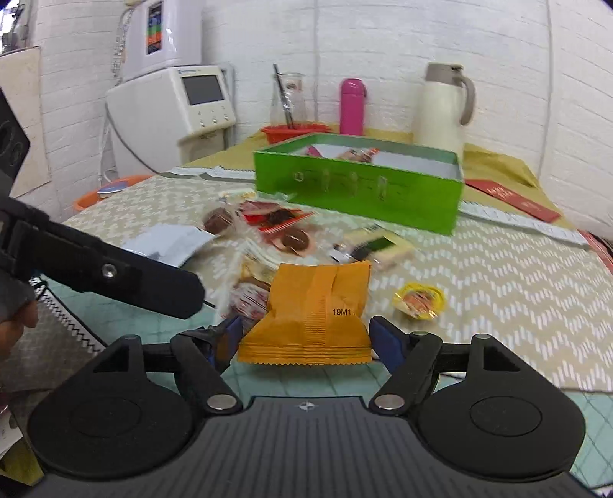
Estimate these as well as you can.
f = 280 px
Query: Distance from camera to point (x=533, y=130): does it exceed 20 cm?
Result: yes
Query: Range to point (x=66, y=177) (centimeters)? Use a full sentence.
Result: The depth of point (x=66, y=177) is 74.8 cm.
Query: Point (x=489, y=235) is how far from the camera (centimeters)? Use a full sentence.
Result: The camera is separated from point (x=489, y=235) by 31.3 cm.
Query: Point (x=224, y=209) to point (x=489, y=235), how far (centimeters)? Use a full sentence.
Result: A string stretched from point (x=224, y=209) to point (x=489, y=235) would measure 32.4 cm.
